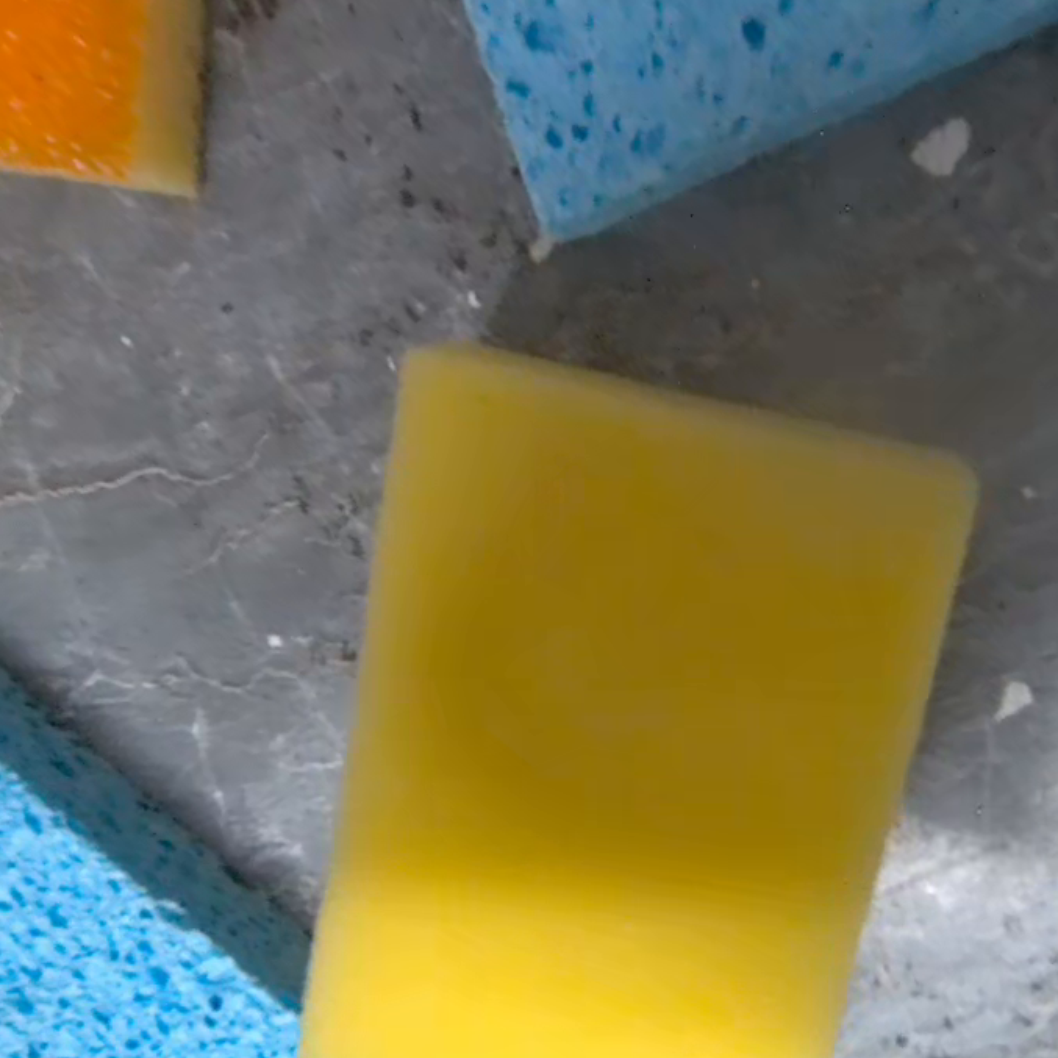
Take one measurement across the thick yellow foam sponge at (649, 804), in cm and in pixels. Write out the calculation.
Physical span ≈ 6.7 cm
Opposite edges: (352, 736), (883, 859)
Apparent span = √((883 − 352)² + (859 − 736)²) = 545 px
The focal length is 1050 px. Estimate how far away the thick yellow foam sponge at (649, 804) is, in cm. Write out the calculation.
Depth = focal length × physical span ÷ apparent span = 1050 × 6.7 ÷ 545 = 12.9 cm
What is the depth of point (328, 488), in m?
0.165
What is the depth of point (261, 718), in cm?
17.3
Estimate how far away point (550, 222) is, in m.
0.139
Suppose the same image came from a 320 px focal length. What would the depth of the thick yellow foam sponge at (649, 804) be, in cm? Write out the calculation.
Depth = focal length × physical span ÷ apparent span = 320 × 6.7 ÷ 545 = 3.9 cm
